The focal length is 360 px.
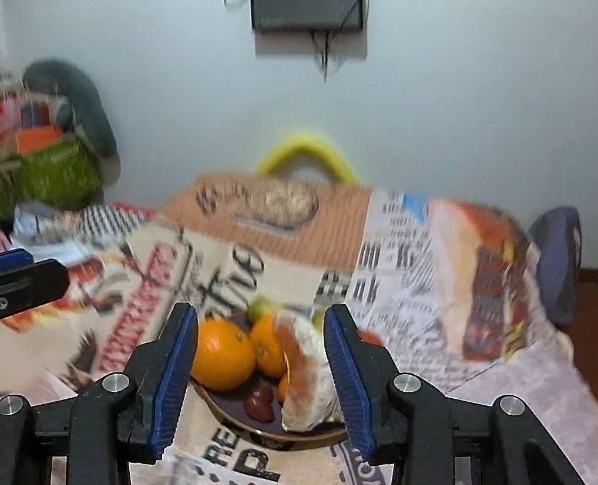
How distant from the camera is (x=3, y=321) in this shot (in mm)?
341

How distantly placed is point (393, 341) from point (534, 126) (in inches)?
48.26

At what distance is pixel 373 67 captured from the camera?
3.853ft

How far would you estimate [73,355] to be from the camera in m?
0.34

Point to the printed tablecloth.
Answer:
[416,308]

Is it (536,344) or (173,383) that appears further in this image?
(536,344)

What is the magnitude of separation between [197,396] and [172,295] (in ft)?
0.57

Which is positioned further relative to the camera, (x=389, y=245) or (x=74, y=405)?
(x=389, y=245)

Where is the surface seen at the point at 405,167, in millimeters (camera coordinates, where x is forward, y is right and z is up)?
(1338, 411, 283)

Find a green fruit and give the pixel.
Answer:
[263,308]

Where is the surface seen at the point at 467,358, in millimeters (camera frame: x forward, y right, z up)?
(364, 192, -130)

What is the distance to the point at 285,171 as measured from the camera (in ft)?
4.60

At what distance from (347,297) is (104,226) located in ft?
2.38

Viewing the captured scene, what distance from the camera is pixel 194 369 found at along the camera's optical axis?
0.29 meters

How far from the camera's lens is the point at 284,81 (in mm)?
1256

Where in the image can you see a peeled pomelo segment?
(307,381)

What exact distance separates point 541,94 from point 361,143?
766mm

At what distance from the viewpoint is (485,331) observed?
15.59 inches

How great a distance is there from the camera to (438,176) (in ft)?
4.36

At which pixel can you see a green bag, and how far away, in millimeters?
(43,176), 1196 millimeters

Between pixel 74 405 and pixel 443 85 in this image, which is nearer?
pixel 74 405
